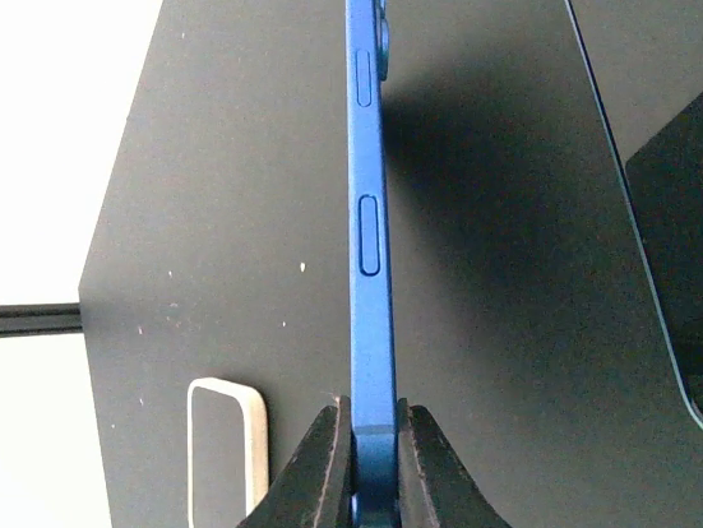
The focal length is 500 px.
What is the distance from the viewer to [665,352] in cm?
11.0

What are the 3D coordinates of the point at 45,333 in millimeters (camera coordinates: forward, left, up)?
(625, 374, -85)

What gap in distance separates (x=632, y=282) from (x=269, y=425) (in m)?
0.19

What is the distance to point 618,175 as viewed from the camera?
0.12m

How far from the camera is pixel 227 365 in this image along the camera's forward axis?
29.1cm

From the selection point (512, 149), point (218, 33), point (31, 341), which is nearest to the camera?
point (512, 149)

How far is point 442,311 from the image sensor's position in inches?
6.44

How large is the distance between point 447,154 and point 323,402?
0.385 feet

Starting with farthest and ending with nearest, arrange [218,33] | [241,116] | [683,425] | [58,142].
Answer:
[58,142] → [218,33] → [241,116] → [683,425]

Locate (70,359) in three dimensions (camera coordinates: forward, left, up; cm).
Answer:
(62.8, 34.5, -11.7)

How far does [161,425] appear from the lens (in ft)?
1.24

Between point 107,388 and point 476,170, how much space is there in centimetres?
47.7

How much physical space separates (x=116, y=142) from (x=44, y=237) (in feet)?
0.50

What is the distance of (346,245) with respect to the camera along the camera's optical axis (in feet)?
0.67

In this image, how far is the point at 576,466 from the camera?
127mm

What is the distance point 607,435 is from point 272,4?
24.4 cm

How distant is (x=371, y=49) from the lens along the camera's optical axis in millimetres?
112

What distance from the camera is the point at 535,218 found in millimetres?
137

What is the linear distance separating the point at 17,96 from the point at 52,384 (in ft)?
1.13

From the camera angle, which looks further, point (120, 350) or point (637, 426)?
point (120, 350)

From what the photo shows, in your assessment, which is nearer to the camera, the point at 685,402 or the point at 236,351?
the point at 685,402

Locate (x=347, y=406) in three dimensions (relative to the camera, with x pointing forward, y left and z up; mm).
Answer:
(90, 1, -25)

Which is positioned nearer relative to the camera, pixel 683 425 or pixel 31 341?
pixel 683 425
